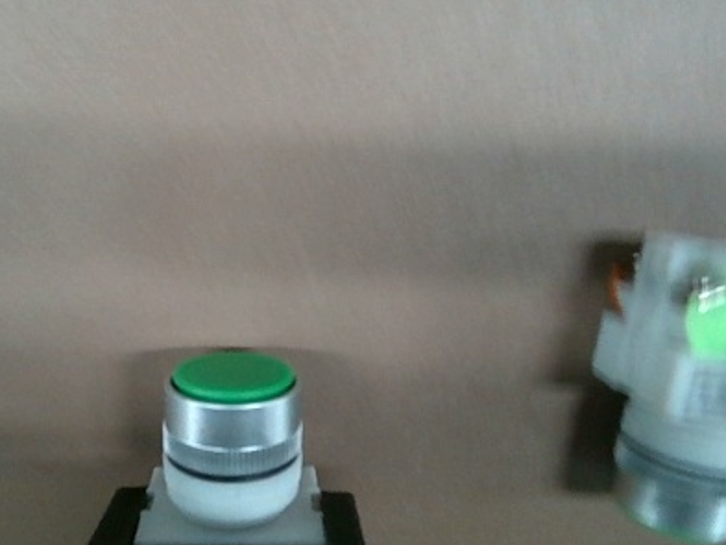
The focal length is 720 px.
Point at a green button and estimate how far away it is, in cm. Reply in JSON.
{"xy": [226, 375], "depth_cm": 14.1}
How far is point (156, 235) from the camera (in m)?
0.149
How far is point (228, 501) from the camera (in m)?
0.134
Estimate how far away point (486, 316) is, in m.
0.161
